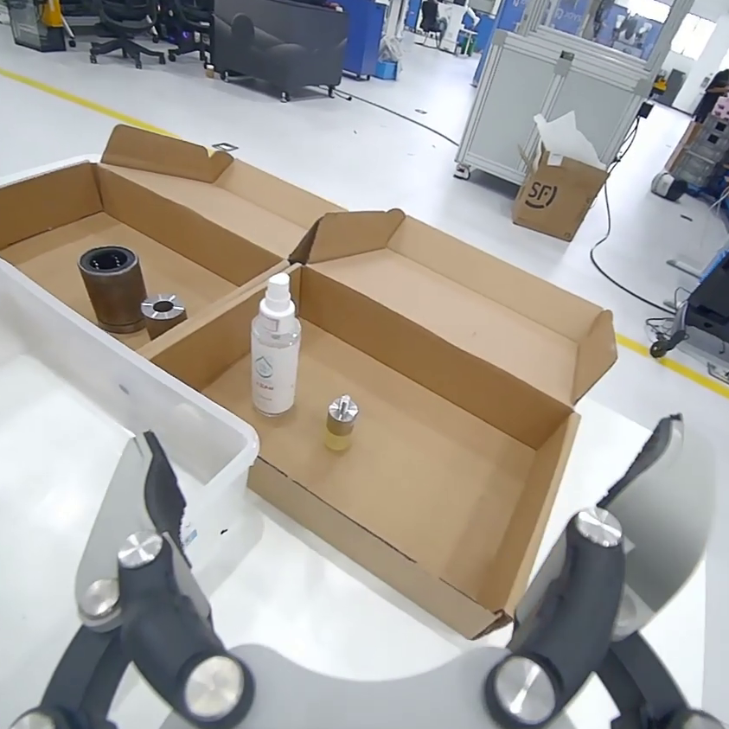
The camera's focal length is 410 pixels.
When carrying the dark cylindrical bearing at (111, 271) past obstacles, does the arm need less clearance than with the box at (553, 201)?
Yes.
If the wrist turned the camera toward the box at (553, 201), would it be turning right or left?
Right.
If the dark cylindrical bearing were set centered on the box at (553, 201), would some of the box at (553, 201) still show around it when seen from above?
Yes.
